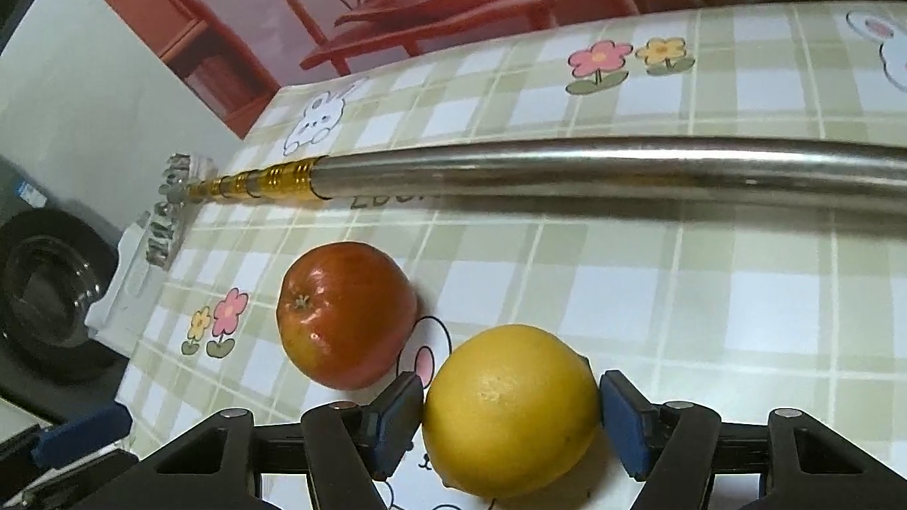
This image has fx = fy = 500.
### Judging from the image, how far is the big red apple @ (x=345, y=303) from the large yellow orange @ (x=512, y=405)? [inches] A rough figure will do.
4 in or so.

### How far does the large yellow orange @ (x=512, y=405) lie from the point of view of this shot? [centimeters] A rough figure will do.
13 cm or so.

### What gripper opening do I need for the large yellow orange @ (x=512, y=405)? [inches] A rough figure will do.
Somewhere near 2 in.

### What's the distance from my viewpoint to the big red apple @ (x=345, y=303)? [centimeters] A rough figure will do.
It's 20 cm away.

